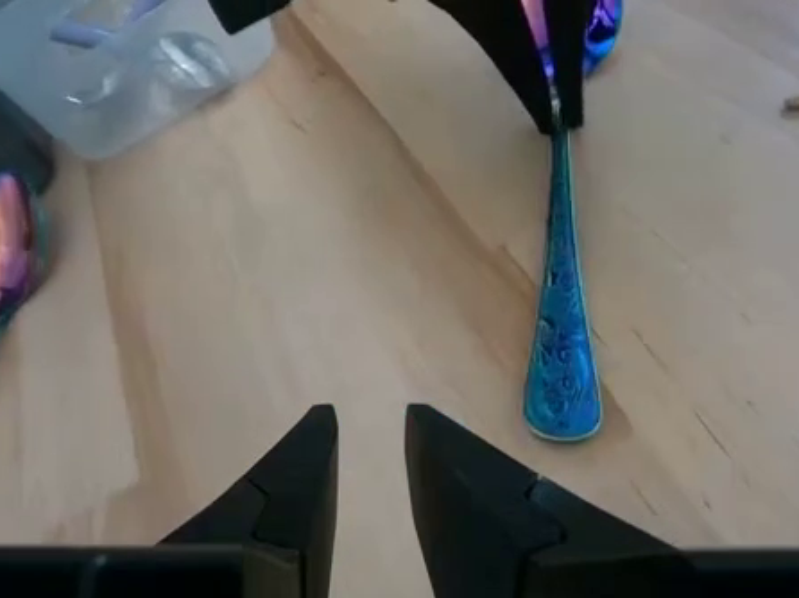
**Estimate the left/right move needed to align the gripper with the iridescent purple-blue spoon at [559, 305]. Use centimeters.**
right by 6.0

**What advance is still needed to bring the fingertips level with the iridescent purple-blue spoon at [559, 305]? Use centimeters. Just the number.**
6.9

